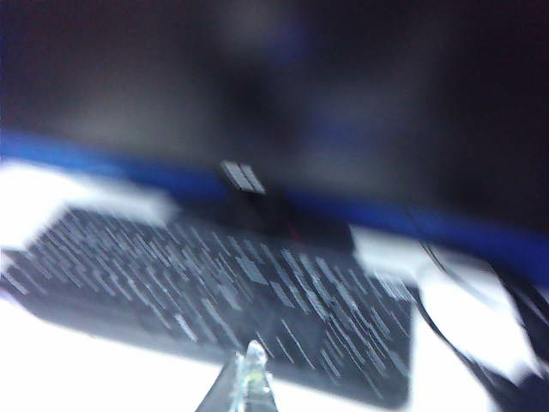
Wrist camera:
pixel column 70, row 387 observed depth:
33 centimetres
pixel column 479, row 281 range from camera:
49 centimetres
greater camera distance (pixel column 494, row 196, pixel column 88, row 266):
pixel column 88, row 266
camera-nearest of pixel column 535, row 137 and pixel column 32, row 59:
pixel column 535, row 137
range to pixel column 451, row 88:
28 centimetres
pixel column 494, row 196 distance from pixel column 479, row 281:
21 centimetres
